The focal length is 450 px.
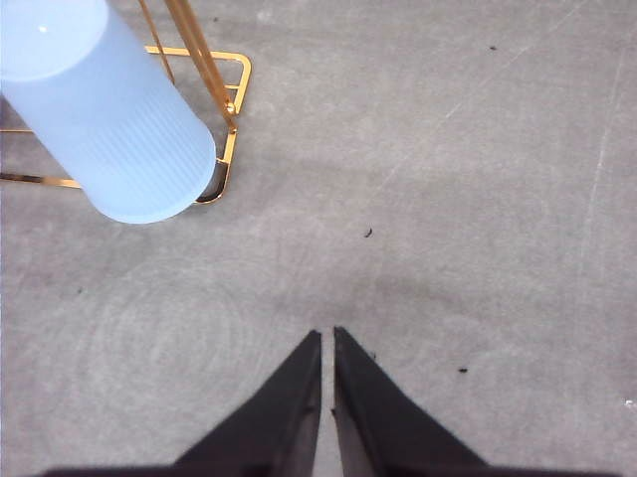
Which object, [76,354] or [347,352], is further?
[76,354]

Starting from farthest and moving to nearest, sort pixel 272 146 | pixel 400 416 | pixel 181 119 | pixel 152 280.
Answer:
pixel 272 146 > pixel 152 280 > pixel 181 119 > pixel 400 416

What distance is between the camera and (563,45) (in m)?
0.349

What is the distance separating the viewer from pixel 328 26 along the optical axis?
36.7 centimetres

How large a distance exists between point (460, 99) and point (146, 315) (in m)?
0.268

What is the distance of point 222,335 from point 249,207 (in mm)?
89

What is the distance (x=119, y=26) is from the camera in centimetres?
19.0

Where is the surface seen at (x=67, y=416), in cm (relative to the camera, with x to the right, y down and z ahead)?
(-15.6, 10.8, 27.2)

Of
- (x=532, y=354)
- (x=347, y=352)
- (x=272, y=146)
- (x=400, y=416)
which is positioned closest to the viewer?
(x=400, y=416)

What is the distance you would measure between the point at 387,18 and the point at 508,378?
28.6 cm

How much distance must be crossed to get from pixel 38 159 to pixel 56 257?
0.083 meters

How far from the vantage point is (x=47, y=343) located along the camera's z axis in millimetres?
288

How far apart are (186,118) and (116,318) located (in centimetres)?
13.9

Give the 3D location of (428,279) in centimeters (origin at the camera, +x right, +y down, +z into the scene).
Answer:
(6.5, 2.7, 29.0)

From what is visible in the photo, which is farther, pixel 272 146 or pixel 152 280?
pixel 272 146

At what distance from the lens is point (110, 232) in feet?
1.026

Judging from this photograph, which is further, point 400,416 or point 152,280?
point 152,280

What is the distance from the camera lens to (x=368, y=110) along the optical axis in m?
0.337

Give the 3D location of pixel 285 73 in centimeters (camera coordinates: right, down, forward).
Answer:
(-3.3, -12.9, 35.4)

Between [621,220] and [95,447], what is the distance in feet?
1.173

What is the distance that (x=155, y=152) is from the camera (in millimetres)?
229

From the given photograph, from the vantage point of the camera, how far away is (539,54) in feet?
1.139

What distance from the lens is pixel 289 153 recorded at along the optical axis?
0.328 meters
